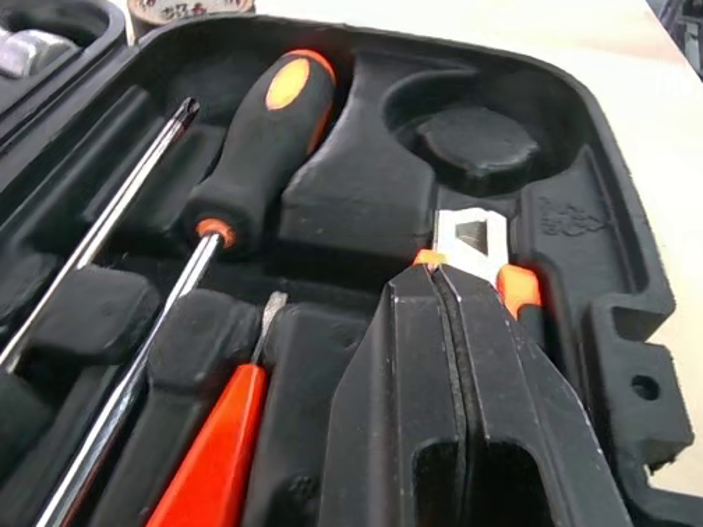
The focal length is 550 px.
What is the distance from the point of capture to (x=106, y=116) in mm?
151

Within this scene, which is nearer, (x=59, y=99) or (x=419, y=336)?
(x=419, y=336)

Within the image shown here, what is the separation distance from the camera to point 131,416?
0.328 ft

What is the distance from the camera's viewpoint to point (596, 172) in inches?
5.68

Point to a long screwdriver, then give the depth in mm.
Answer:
(228, 198), 130 mm

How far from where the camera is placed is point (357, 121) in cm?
15.1

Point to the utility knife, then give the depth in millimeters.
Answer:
[479, 255], 130 millimeters

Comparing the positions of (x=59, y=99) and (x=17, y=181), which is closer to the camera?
(x=17, y=181)

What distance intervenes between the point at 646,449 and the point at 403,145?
104 millimetres

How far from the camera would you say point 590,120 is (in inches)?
6.12

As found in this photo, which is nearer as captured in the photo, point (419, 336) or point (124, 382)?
point (419, 336)

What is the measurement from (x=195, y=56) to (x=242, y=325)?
0.112m

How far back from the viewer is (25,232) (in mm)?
121

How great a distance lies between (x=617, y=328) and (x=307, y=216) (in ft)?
0.237

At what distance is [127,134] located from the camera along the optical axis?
0.501 ft

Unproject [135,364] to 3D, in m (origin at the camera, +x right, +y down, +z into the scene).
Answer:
(-0.039, 0.019, 0.104)

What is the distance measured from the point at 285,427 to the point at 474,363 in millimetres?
41

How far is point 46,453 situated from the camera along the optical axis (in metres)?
0.093

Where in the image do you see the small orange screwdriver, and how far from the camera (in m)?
(208, 478), 0.088 m

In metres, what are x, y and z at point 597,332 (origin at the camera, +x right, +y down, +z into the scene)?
(0.046, 0.013, 0.101)
